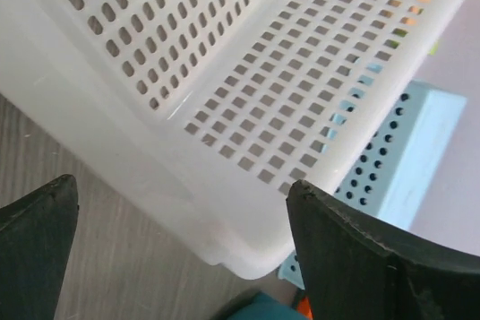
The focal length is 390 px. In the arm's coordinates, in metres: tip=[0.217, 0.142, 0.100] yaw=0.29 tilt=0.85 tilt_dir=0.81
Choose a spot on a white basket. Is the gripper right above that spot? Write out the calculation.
White basket: at (184, 39)
Going straight down, the gripper lands at: (67, 117)
Gap right in the picture: about 0.083 m
Gap up in the picture: about 0.026 m
Picture right, in the arm's axes = (cos(yaw), sin(yaw)) = (cos(0.29), sin(0.29)) = (0.958, 0.286)
Picture up, in the arm's axes = (-sin(yaw), cos(yaw)) = (-0.286, 0.958)
Move = gap right * picture right + gap up * picture up = 0.083 * (0.958, 0.286) + 0.026 * (-0.286, 0.958) = (0.072, 0.049) m
Target = tip + move = (0.217, 0.142) + (0.072, 0.049) = (0.289, 0.191) m
Distance to move = sqrt(0.072^2 + 0.049^2) = 0.087 m
Lined up (within 0.02 m)? 0.087 >= 0.02, so no
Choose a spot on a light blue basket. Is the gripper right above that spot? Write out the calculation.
Light blue basket: at (385, 185)
Going straight down, the gripper lands at: (67, 117)
Gap right in the picture: about 0.296 m
Gap up in the picture: about -0.148 m
Picture right, in the arm's axes = (cos(yaw), sin(yaw)) = (cos(0.29), sin(0.29)) = (0.958, 0.286)
Picture up, in the arm's axes = (-sin(yaw), cos(yaw)) = (-0.286, 0.958)
Move = gap right * picture right + gap up * picture up = 0.296 * (0.958, 0.286) + (-0.148) * (-0.286, 0.958) = (0.326, -0.057) m
Target = tip + move = (0.217, 0.142) + (0.326, -0.057) = (0.543, 0.085) m
Distance to move = sqrt(0.326^2 + (-0.057)^2) = 0.331 m
Lined up (within 0.02 m)? 0.331 >= 0.02, so no
